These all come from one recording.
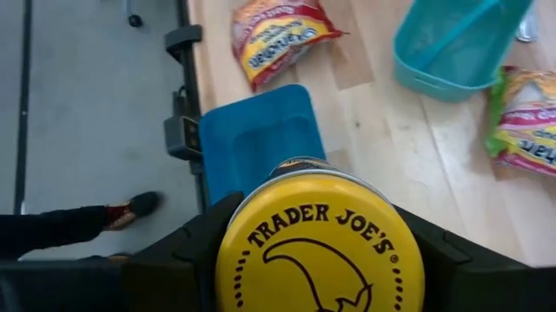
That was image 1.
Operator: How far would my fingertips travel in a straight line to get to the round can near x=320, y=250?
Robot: About 4.6 centimetres straight-line.
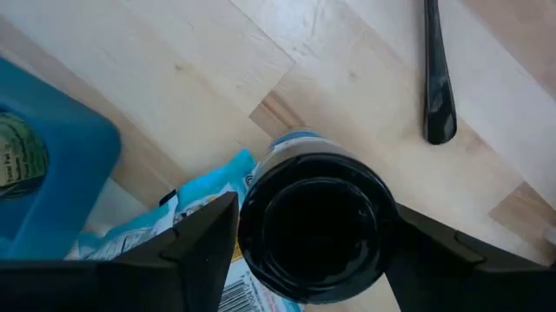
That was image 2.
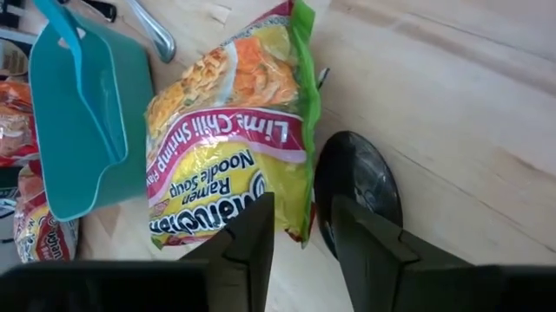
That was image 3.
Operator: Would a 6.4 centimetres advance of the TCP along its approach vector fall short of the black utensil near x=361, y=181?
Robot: no
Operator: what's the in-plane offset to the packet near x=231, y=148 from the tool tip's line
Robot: Move 3.2 centimetres to the left and 1.4 centimetres up.
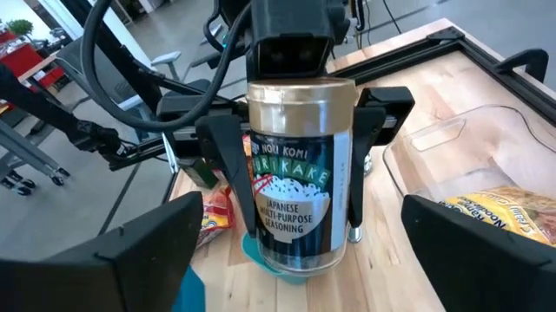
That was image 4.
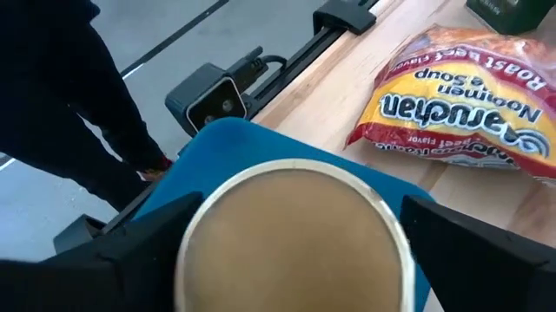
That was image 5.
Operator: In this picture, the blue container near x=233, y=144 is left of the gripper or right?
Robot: Left, no doubt.
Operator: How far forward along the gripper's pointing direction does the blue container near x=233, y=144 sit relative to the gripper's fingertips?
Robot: Something like 4.6 centimetres.
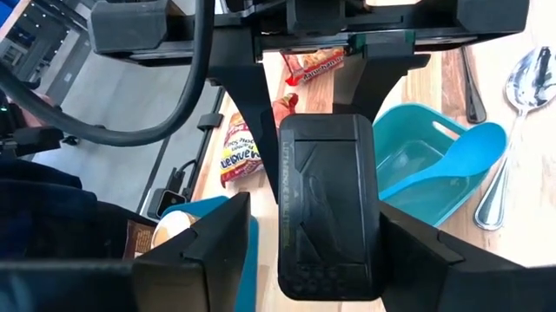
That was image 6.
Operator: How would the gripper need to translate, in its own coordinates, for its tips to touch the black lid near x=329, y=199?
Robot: Looks like 0.4 centimetres to the right, 1.5 centimetres up and 2.3 centimetres back.
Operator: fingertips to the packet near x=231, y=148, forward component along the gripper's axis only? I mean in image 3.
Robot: The packet near x=231, y=148: 2.6 centimetres.
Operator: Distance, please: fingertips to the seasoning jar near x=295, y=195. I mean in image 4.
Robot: Distance is 3.9 centimetres.
